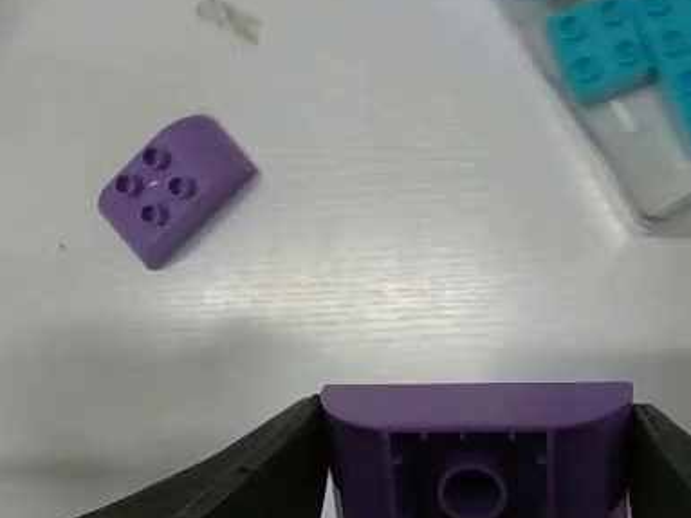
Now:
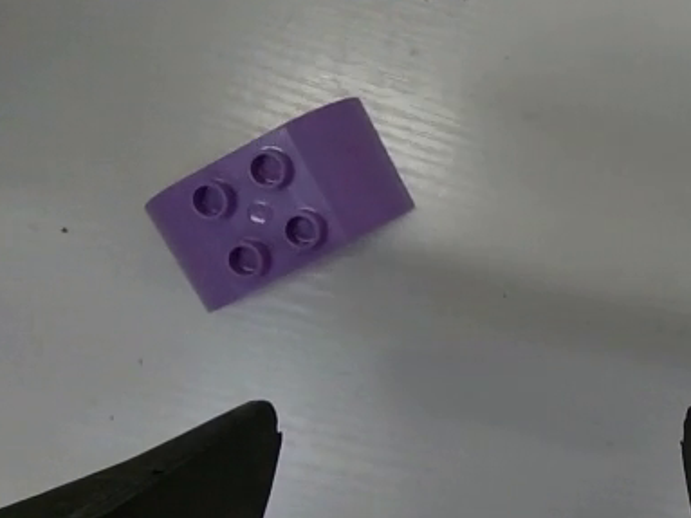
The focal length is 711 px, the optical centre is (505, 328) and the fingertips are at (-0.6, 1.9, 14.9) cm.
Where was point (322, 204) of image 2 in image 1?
[191, 171]
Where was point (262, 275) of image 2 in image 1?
[164, 222]
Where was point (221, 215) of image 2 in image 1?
[132, 190]
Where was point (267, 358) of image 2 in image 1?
[190, 291]
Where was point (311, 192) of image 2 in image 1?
[183, 165]
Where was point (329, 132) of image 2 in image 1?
[187, 130]
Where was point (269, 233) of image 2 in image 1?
[162, 195]
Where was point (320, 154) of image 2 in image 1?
[183, 142]
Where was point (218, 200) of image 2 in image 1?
[129, 182]
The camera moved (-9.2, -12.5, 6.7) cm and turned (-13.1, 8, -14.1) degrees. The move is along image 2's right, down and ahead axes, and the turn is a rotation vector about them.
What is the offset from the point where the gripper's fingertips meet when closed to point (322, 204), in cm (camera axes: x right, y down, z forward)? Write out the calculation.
Same point in image 1: (191, 171)
Lens distortion: small
Corrected for the turn = (191, 171) rotated by (13.1, -8, 14.1) degrees = (105, -133)
Parallax in y = -133 - 204 = -337 px
Pixels from centre = -133 - 328 = -461 px
Depth = (focal length · move down - pixels from centre · move ahead) / parallax = (711 · (-12.5) - (-461) · 6.7) / (-337) = (-8887.5 - (-3088.7)) / (-337) = -5798.8 / (-337) = 17.2 cm
Right of the camera = (x - centre x) · depth / focal length = (322 - 505) · 17.2 / 711 = -4.4 cm
Down from the camera = (y - centre y) · depth / focal length = (204 - 328) · 17.2 / 711 = -3.0 cm
From the fingertips = (right, down, depth) - fingertips = (-4.4, -3.0, 17.2) - (-0.6, 1.9, 14.9) = (-3.8, -4.9, 2.3) cm
Between the fingers? no
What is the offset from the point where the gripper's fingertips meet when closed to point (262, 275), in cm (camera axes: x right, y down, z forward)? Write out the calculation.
Same point in image 1: (164, 222)
Lens distortion: small
Corrected for the turn = (164, 222) rotated by (13.1, -8, 14.1) degrees = (63, -79)
Parallax in y = -79 - 275 = -354 px
Pixels from centre = -79 - 328 = -407 px
Depth = (focal length · move down - pixels from centre · move ahead) / parallax = (711 · (-12.5) - (-407) · 6.7) / (-354) = (-8887.5 - (-2726.9)) / (-354) = -6160.6 / (-354) = 17.4 cm
Right of the camera = (x - centre x) · depth / focal length = (262 - 505) · 17.4 / 711 = -5.9 cm
Down from the camera = (y - centre y) · depth / focal length = (275 - 328) · 17.4 / 711 = -1.3 cm
From the fingertips = (right, down, depth) - fingertips = (-5.9, -1.3, 17.4) - (-0.6, 1.9, 14.9) = (-5.3, -3.2, 2.5) cm
Between the fingers? no
